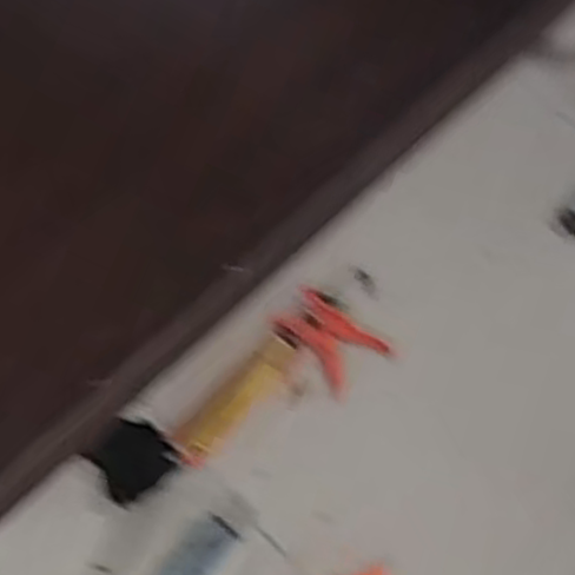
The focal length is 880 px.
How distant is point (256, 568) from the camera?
4.069 ft

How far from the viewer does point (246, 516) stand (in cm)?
127.9

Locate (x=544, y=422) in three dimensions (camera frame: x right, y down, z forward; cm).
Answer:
(37.8, 19.8, 127.9)

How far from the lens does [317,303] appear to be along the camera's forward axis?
135.8cm

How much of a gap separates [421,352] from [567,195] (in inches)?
14.73

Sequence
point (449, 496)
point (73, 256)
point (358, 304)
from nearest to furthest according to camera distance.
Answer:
1. point (73, 256)
2. point (449, 496)
3. point (358, 304)

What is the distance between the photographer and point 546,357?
1.267 meters

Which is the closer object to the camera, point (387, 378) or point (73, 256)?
point (73, 256)

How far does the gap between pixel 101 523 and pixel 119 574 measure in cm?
7.3

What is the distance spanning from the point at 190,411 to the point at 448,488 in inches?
15.18

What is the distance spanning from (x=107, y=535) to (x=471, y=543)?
1.660 feet

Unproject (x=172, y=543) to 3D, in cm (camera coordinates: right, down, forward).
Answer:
(-16.0, 36.1, 126.8)

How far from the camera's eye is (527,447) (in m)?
1.277

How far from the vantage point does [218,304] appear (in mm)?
481

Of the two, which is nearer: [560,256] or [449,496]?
[449,496]

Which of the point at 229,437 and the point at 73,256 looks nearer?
the point at 73,256

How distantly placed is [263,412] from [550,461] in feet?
1.397

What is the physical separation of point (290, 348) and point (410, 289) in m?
0.212

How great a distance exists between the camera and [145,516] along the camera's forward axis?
4.184 feet

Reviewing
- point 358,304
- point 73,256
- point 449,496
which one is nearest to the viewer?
point 73,256

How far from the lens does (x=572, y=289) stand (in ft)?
4.551

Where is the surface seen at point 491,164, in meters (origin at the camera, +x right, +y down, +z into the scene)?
(0.324, -0.195, 1.380)

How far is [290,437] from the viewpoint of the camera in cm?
130.7
